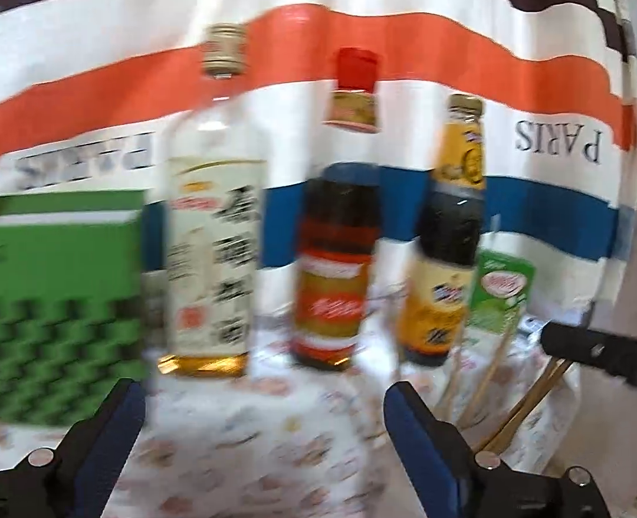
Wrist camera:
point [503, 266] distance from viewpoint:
33.7 centimetres.
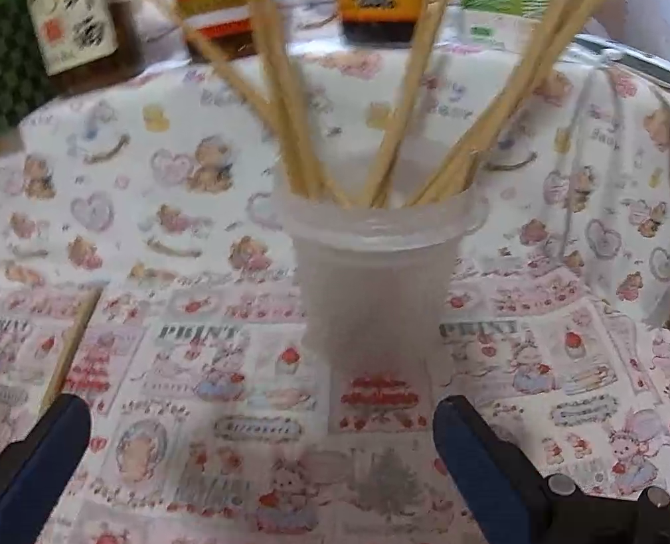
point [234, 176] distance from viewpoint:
24.3 centimetres.
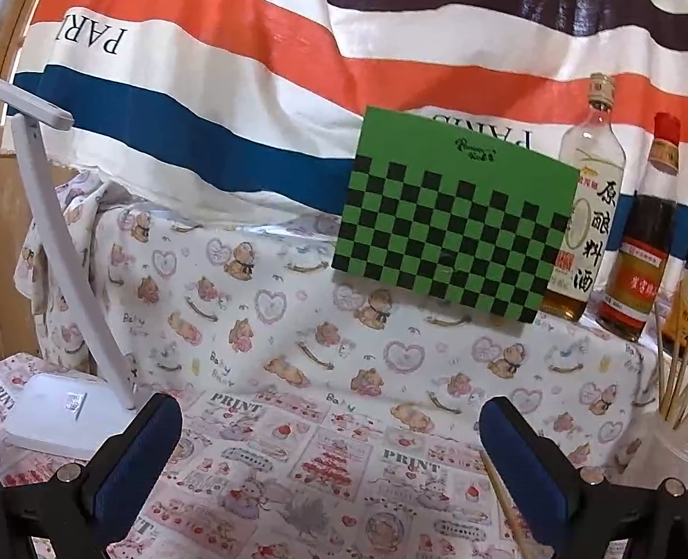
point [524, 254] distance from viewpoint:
24.5 centimetres.
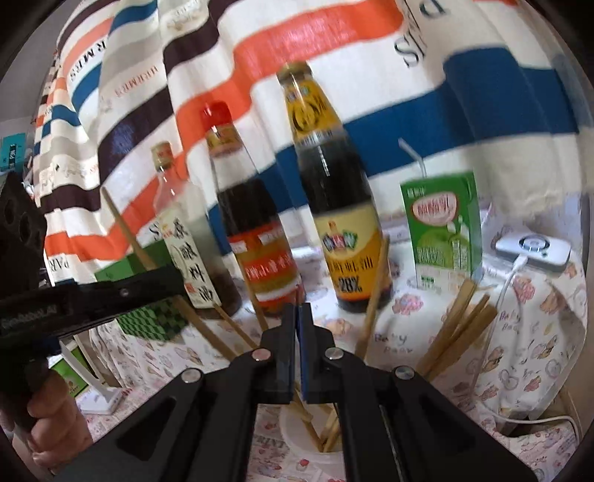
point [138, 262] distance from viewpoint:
24.1 centimetres.
